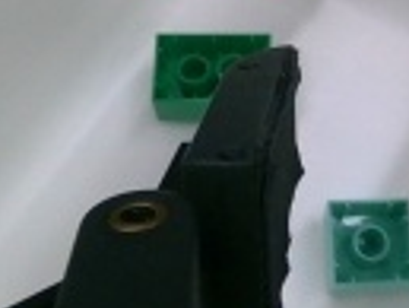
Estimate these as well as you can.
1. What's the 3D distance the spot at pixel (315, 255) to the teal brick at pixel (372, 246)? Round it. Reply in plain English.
The straight-line distance between the spot at pixel (315, 255) and the teal brick at pixel (372, 246) is 3 cm.
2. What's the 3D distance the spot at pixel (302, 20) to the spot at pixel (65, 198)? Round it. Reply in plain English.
The straight-line distance between the spot at pixel (302, 20) and the spot at pixel (65, 198) is 13 cm.
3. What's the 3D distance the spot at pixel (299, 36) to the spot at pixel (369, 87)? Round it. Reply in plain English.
The straight-line distance between the spot at pixel (299, 36) and the spot at pixel (369, 87) is 4 cm.
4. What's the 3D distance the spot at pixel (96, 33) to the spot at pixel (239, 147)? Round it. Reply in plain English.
The straight-line distance between the spot at pixel (96, 33) and the spot at pixel (239, 147) is 23 cm.
